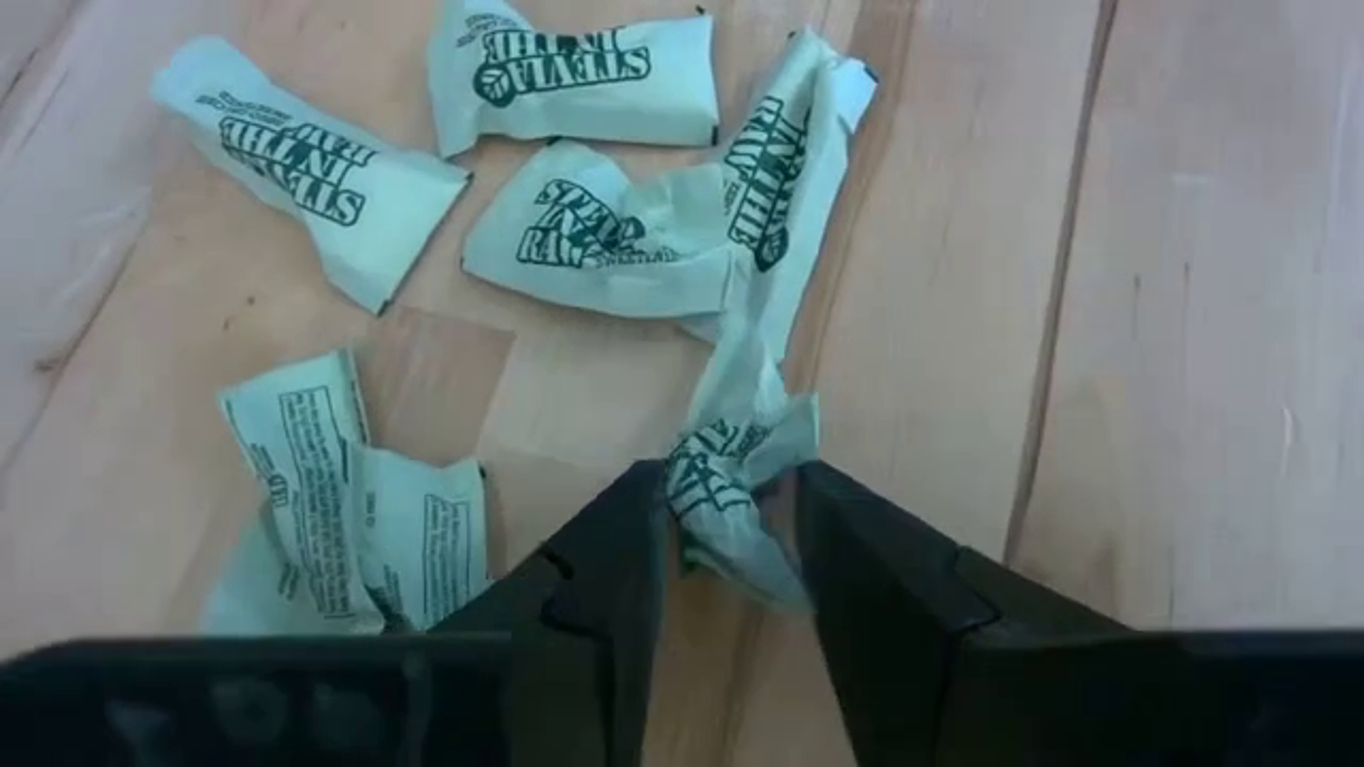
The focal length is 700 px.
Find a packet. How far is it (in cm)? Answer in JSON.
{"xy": [367, 190], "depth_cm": 12.9}
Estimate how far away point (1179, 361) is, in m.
0.109
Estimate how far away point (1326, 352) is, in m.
0.106
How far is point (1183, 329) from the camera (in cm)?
11.0
